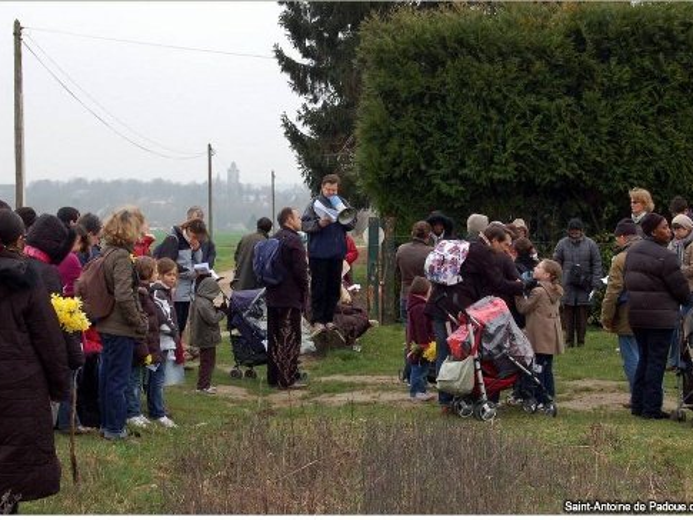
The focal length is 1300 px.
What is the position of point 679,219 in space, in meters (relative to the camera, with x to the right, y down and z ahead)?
(3.68, -0.45, 14.36)

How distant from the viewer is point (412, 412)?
12.6m

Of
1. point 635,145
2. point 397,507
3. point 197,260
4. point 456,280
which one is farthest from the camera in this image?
point 635,145

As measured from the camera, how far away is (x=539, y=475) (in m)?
8.87

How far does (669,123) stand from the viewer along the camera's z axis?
21.0 m

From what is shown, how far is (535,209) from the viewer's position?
21.7m

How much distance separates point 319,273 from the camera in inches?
666

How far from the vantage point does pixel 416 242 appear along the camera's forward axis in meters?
14.7

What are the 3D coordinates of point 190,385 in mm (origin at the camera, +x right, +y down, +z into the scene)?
(-1757, 1411, 14661)

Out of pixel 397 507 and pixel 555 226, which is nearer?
pixel 397 507

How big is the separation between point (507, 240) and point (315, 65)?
28.8m

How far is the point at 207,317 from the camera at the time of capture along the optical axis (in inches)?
532

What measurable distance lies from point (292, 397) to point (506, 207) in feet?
28.3

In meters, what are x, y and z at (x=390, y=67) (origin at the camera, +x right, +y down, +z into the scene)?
(0.73, -3.16, 21.39)

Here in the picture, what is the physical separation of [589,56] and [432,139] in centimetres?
284

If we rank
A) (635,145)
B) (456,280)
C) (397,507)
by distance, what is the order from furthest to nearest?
(635,145) → (456,280) → (397,507)

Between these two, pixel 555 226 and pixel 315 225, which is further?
pixel 555 226

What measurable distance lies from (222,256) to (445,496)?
6305 centimetres

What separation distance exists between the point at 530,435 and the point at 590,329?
9732 millimetres

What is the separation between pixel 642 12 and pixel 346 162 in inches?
711

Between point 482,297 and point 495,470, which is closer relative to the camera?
point 495,470

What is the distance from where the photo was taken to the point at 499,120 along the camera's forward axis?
21.0 m

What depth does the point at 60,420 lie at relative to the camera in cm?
1121
